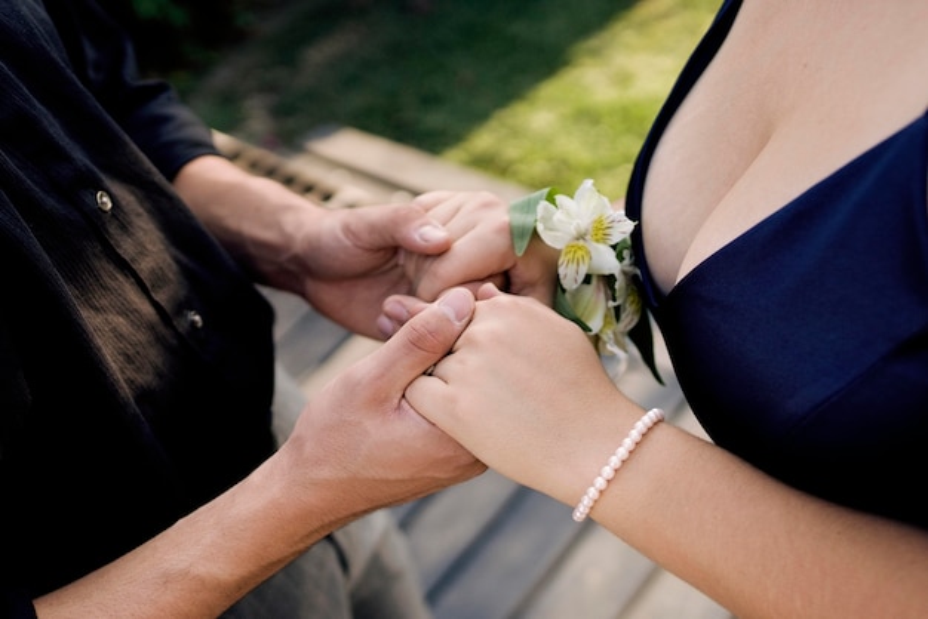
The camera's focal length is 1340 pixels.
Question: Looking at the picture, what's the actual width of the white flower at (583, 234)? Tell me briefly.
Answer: Maybe 1.8 inches.

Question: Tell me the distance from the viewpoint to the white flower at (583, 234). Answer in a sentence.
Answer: It's about 27.1 inches away.

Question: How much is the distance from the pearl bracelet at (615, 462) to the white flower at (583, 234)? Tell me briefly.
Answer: Somewhere around 5.5 inches.

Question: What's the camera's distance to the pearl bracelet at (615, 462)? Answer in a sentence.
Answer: It's 23.6 inches away.

